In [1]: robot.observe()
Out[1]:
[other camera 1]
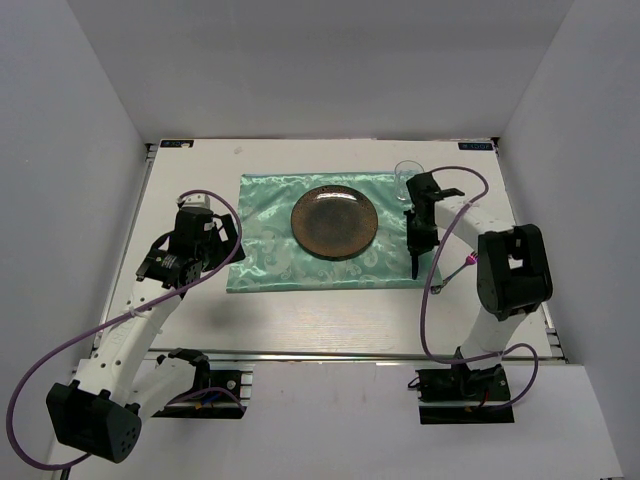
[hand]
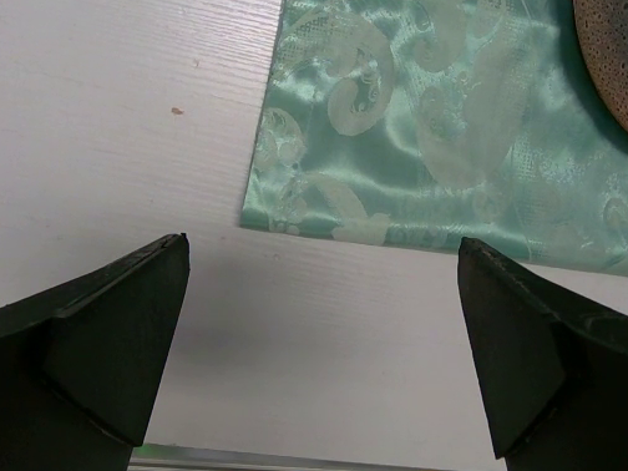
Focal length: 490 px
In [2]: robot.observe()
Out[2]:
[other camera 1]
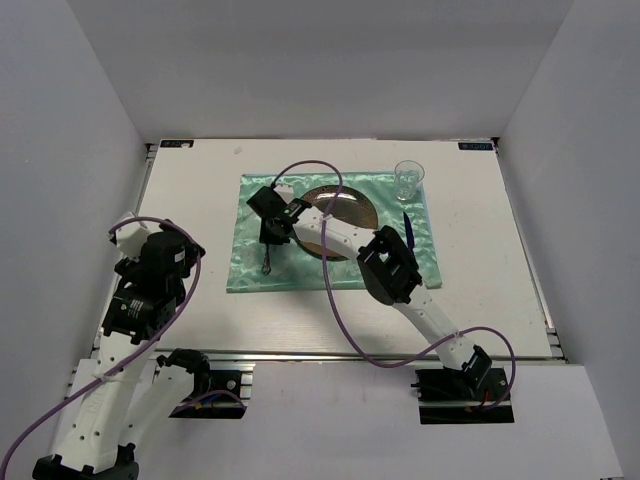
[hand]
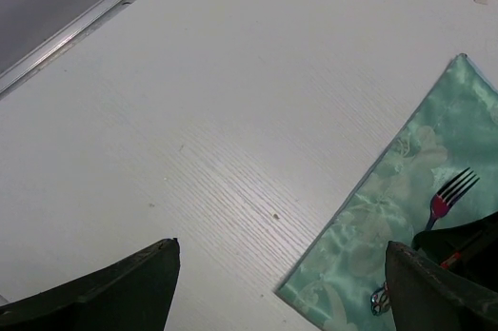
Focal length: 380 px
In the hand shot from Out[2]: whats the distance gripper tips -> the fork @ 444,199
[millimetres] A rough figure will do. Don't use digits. three hundred forty-eight millimetres
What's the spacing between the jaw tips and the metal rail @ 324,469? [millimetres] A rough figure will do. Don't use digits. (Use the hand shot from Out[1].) two hundred fifty millimetres
